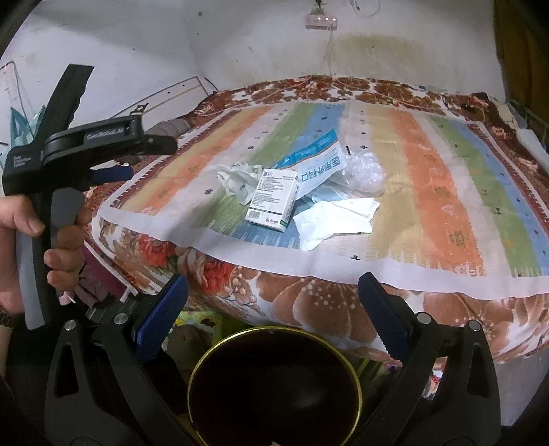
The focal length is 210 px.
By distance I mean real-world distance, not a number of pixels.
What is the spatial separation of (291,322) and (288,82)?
1.30 meters

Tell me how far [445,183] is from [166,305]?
52.9 centimetres

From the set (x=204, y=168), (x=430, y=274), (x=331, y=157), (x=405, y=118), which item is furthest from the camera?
(x=405, y=118)

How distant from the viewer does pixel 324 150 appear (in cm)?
33.3

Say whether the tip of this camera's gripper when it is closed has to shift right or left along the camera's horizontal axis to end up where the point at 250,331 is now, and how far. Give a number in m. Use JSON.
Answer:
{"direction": "left", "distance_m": 0.034}

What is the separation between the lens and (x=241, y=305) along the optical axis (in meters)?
0.30

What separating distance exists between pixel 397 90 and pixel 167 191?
116.3 centimetres

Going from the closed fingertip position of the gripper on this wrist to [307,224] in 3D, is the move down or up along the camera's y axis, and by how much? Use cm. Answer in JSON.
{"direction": "up", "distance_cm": 2.6}

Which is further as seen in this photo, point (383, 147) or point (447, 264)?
point (383, 147)

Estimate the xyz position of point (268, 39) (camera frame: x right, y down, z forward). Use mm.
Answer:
(-26, -1113, 974)

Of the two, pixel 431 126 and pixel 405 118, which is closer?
pixel 431 126

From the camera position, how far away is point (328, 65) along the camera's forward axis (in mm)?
989

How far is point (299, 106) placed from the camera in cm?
86.2

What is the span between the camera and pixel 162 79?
102.9cm

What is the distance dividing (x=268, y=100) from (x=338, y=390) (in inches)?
47.99

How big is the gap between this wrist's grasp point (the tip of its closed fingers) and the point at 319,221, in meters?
0.19

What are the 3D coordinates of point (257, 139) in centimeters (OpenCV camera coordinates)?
(-5.1, -25.6, 66.2)

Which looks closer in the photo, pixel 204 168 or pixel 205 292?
pixel 205 292

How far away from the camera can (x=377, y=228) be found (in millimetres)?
307

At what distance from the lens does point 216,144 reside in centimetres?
70.1

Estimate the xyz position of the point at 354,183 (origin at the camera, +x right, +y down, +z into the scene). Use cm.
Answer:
(14.3, -5.8, 34.5)

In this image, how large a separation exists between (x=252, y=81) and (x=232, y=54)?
257 mm

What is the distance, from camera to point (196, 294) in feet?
1.23

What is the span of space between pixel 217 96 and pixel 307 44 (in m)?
0.70

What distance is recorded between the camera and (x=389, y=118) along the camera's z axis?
2.117 feet

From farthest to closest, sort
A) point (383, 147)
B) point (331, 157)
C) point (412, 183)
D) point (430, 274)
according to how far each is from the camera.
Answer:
point (383, 147)
point (412, 183)
point (331, 157)
point (430, 274)

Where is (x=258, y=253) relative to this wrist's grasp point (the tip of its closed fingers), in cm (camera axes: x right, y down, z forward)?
(-2.2, 1.9, 19.1)
